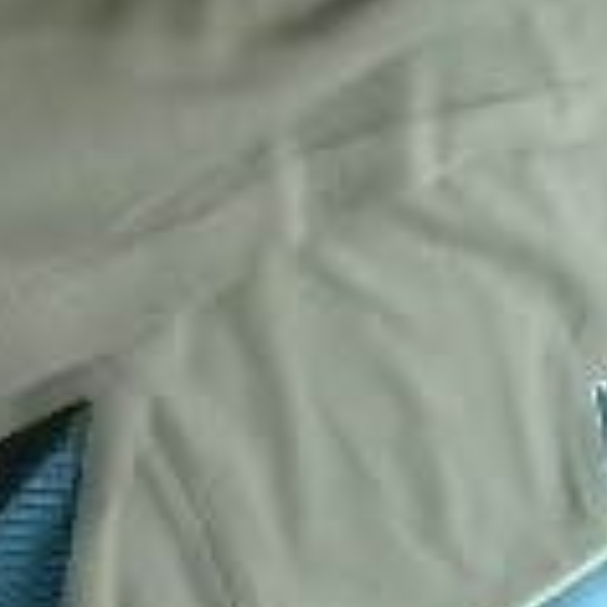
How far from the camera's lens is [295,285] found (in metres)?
0.327

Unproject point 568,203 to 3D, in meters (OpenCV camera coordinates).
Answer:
(0.084, -0.032, 0.388)

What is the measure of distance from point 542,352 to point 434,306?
58mm

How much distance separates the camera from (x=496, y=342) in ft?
1.263

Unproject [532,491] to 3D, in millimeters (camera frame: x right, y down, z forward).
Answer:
(79, 65, 430)

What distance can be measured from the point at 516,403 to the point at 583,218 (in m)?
0.064

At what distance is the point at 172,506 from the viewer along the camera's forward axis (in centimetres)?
31.9

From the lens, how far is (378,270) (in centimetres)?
34.4

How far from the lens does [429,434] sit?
37.9 cm

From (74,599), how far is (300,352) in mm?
85

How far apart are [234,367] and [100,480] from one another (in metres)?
0.045

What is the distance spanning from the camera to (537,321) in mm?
395

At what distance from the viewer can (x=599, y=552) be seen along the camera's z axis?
0.474m

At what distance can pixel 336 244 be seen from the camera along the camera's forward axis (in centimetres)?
33.1

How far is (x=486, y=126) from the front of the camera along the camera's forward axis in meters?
0.352

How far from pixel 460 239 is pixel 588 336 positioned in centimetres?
8.2

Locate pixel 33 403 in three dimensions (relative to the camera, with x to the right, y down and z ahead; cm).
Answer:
(-6.3, 2.3, 29.1)

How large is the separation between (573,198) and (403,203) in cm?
7.5
